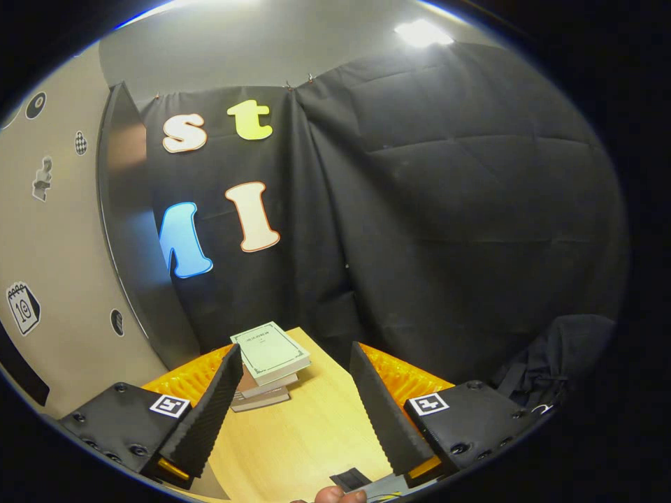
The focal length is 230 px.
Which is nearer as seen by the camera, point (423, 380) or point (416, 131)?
point (423, 380)

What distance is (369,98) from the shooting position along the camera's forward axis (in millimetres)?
679

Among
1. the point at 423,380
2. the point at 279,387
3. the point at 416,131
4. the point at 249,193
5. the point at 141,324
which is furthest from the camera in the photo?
the point at 249,193

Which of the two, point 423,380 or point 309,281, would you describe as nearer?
point 423,380

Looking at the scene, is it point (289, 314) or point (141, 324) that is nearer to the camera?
point (141, 324)

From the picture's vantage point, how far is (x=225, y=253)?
75.4 centimetres

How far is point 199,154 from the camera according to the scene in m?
0.68

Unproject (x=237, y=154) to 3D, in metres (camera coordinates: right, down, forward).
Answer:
(-0.383, -0.461, 0.778)

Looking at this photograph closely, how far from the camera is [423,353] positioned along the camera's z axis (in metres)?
0.77

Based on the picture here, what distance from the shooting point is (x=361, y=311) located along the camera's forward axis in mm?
949

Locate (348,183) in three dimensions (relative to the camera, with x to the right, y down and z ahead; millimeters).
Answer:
(59, -304, 849)

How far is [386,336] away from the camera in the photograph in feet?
2.81

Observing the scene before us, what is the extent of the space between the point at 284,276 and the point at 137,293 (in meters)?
0.67

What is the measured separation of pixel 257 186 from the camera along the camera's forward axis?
82.7 centimetres

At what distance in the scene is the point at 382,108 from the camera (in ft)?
2.18

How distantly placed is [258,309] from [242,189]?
553 millimetres

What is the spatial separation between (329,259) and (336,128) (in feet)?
2.09

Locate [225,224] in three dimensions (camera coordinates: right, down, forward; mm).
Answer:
(-405, -117, 753)

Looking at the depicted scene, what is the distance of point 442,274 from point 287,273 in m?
0.61

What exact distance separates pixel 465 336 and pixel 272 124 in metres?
1.29

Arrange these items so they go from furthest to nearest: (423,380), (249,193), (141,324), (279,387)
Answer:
(249,193)
(279,387)
(141,324)
(423,380)

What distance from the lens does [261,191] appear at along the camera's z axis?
0.84 metres

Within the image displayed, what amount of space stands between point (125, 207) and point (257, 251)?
58.6 cm
